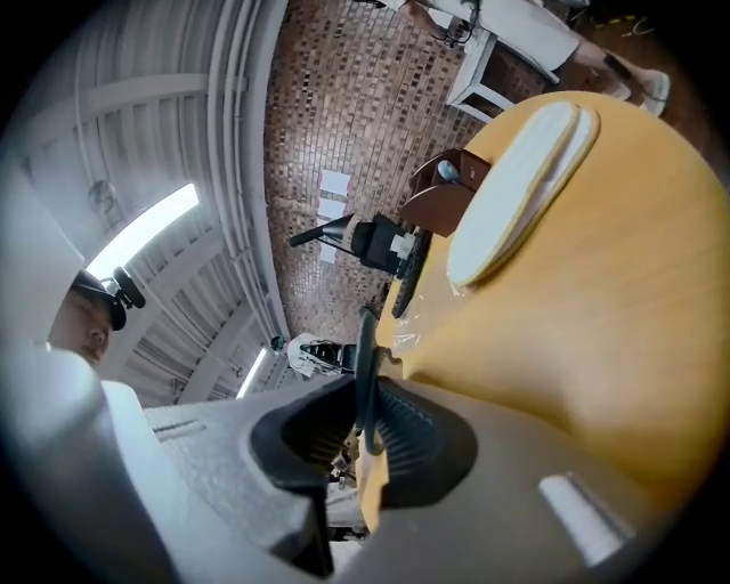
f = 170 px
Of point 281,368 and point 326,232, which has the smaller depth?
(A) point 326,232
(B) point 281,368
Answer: (A) point 326,232
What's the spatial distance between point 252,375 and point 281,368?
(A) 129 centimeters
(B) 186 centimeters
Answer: (B) 186 centimeters
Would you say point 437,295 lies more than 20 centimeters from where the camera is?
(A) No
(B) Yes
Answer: (B) Yes
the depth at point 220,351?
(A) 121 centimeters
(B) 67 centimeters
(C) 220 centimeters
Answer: (C) 220 centimeters
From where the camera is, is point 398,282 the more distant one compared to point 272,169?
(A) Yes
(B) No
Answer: (B) No
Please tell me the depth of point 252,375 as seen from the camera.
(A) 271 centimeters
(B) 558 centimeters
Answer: (A) 271 centimeters
